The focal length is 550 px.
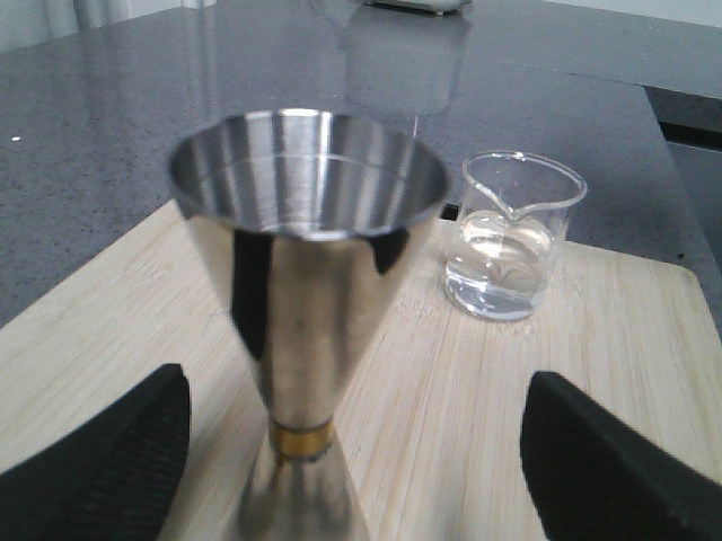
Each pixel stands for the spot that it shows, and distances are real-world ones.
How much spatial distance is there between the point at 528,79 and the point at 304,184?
61.2cm

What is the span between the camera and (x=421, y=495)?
17.1cm

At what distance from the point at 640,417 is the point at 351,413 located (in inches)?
4.20

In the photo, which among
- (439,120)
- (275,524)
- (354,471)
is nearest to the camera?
(275,524)

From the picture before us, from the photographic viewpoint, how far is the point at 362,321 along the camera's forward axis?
9.7 centimetres

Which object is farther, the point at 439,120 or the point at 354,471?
the point at 439,120

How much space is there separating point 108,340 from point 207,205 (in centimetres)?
13.5

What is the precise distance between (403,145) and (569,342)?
162 millimetres

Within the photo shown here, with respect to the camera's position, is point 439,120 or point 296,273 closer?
point 296,273

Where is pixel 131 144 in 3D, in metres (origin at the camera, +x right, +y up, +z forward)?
(-0.165, 0.074, 0.400)

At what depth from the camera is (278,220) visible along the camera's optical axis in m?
0.117

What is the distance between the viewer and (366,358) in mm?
218

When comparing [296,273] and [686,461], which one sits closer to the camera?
[296,273]

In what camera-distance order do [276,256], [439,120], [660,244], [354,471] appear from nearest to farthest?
1. [276,256]
2. [354,471]
3. [660,244]
4. [439,120]

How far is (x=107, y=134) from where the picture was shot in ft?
1.349

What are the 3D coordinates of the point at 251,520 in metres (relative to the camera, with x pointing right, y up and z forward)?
(-0.030, -0.074, 0.152)

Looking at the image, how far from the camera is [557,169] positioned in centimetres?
24.3

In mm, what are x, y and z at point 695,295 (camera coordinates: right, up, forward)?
(164, -23, 276)

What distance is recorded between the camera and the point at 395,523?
6.39 inches

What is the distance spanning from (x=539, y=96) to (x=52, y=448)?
0.609m

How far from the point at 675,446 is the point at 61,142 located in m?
0.400

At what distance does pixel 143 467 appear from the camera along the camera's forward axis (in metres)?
0.094

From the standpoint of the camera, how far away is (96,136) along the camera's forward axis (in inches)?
15.97
